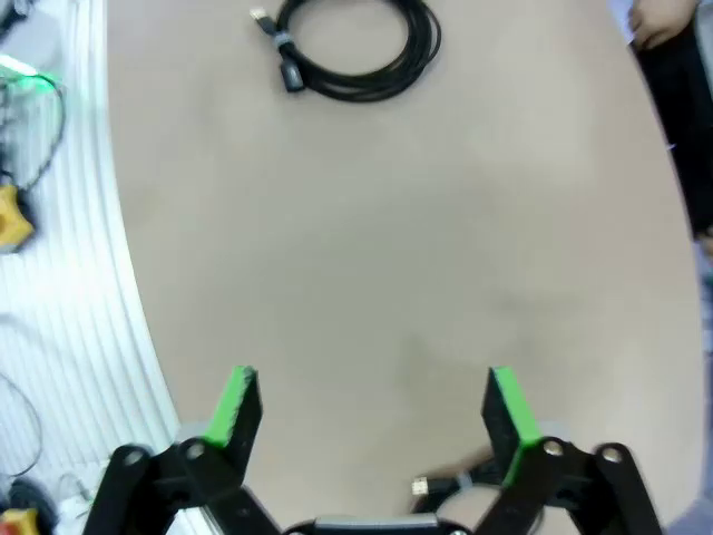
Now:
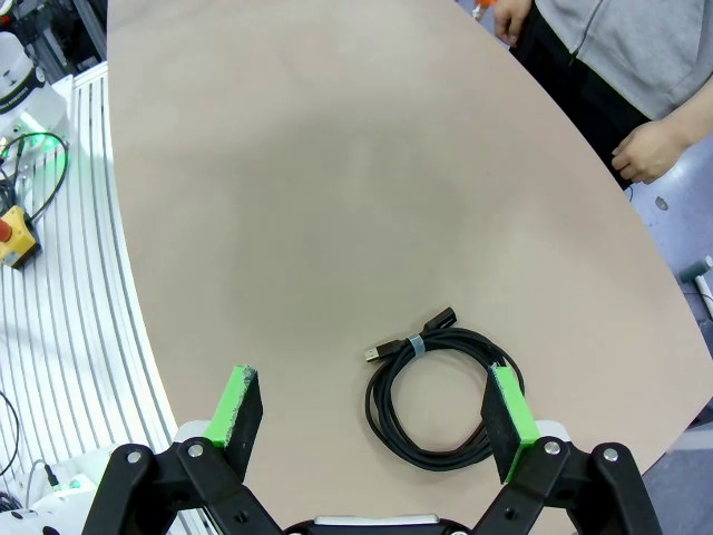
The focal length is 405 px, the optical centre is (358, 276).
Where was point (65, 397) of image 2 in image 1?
[86, 406]
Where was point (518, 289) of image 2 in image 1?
[571, 428]
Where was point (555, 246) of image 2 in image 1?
[621, 384]
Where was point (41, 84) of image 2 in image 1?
[22, 16]
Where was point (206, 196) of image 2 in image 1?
[247, 276]
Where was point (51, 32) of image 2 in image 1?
out of view
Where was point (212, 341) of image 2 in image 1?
[258, 453]
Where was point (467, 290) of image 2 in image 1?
hidden
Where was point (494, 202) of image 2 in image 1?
[583, 329]
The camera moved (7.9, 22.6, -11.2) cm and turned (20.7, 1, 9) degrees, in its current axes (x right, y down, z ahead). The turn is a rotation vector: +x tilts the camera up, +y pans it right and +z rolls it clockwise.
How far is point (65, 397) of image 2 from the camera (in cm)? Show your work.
In image 1: (86, 406)
Lens distortion: too large to triangulate
Estimated depth ≈ 47.6 cm
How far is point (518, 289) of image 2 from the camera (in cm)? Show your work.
In image 1: (571, 428)
Lens distortion: too large to triangulate
Estimated depth ≈ 40.2 cm
